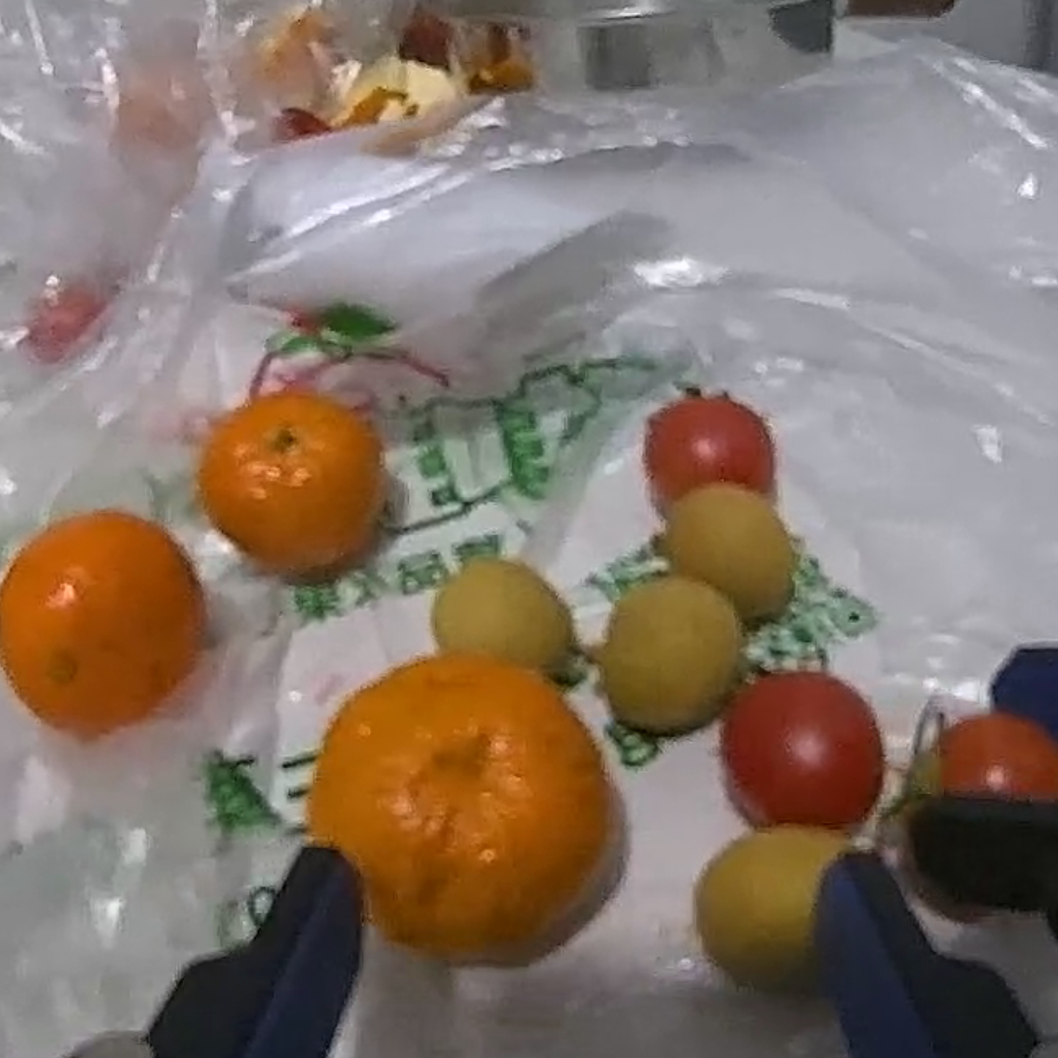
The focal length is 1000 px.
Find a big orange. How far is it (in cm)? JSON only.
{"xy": [95, 610], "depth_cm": 16.5}
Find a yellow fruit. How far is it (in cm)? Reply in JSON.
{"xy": [755, 897], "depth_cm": 13.4}
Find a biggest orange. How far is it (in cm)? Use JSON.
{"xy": [457, 780], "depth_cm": 13.3}
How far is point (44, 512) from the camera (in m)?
0.194
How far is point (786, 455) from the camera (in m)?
0.221
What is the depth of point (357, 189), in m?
0.194
